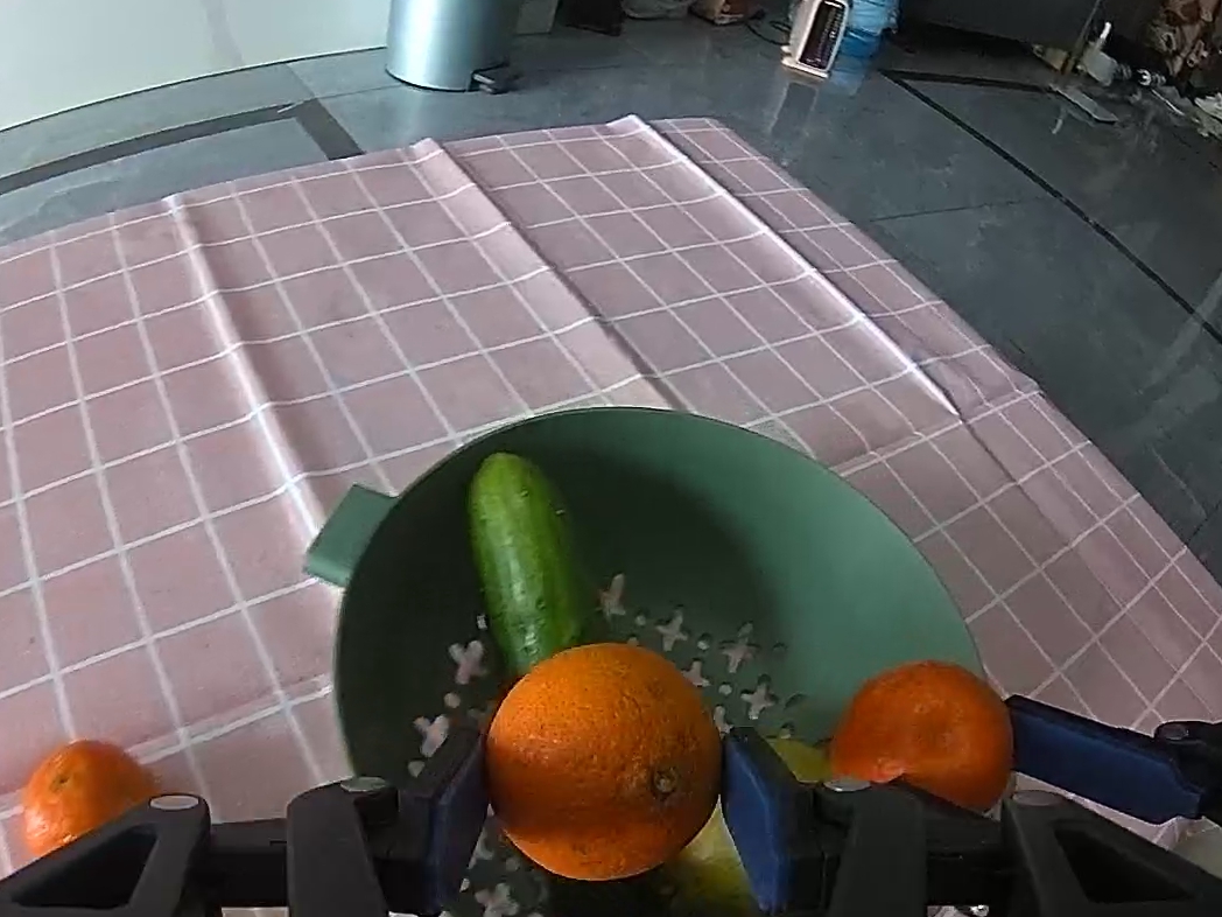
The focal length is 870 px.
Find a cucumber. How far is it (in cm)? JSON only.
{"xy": [525, 560], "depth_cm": 25.4}
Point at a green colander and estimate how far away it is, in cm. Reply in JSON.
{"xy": [855, 511], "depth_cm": 29.5}
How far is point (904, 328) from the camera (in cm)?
51.2
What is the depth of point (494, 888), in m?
0.259
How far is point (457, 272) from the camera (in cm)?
45.2
